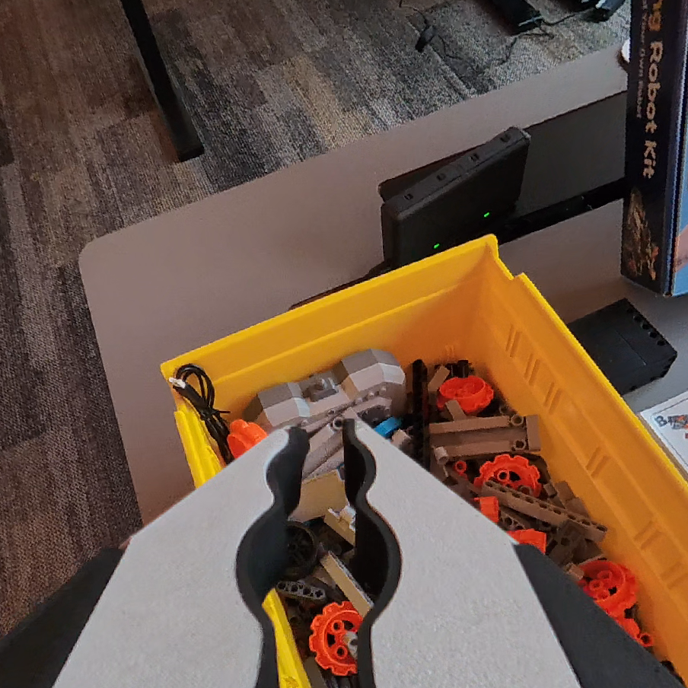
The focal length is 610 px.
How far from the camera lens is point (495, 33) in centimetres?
204.6

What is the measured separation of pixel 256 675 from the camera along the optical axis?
6.7 centimetres

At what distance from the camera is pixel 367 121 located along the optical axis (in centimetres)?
187.0

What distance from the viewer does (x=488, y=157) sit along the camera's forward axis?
1.644 feet

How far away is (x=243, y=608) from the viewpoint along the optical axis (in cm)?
7.8

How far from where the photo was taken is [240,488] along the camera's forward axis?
10.5cm

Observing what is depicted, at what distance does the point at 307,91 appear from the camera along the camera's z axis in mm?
1989

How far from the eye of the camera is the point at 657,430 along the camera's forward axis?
405mm

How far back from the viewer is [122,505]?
3.918 feet
